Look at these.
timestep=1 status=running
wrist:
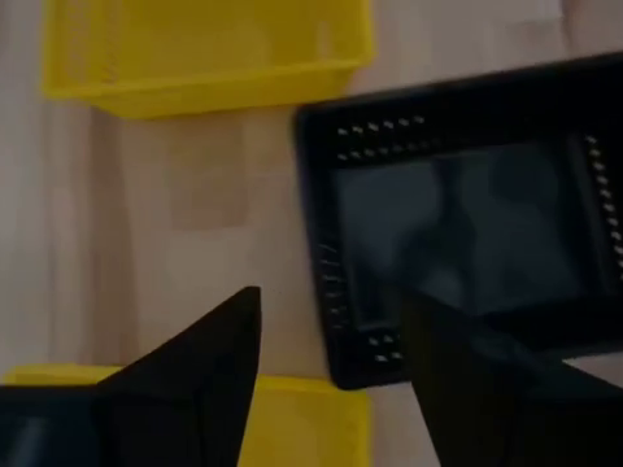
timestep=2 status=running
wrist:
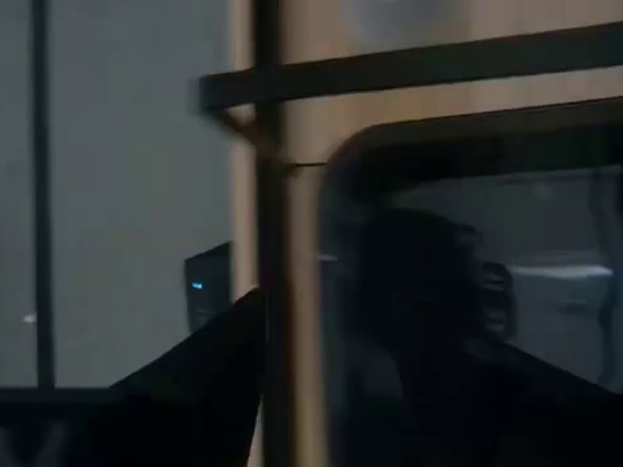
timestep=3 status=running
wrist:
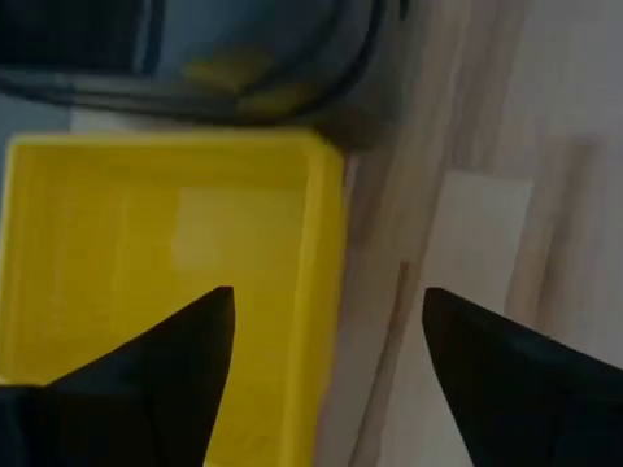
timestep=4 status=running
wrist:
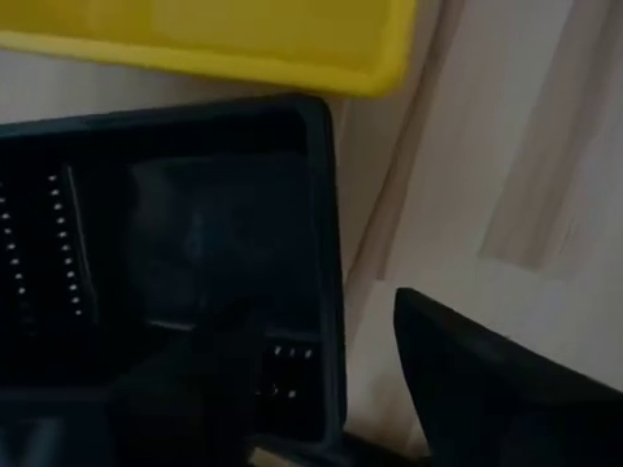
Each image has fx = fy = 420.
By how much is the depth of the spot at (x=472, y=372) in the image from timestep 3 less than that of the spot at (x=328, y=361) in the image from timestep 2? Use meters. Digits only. 0.172
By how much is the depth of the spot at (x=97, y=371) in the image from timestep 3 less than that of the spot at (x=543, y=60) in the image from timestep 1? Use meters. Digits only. 0.189
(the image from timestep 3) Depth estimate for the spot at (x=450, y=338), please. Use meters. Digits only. 0.093
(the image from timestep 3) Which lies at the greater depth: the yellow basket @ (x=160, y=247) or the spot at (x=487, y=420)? yellow basket @ (x=160, y=247)
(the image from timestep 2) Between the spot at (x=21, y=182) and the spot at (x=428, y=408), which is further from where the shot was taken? spot at (x=21, y=182)
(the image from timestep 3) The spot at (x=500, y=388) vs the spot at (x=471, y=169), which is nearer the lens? spot at (x=500, y=388)
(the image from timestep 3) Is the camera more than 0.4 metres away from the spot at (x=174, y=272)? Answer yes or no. No.
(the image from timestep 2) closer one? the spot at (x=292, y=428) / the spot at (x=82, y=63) spot at (x=292, y=428)
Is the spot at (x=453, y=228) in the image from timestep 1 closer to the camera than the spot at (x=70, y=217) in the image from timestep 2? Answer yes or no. Yes.
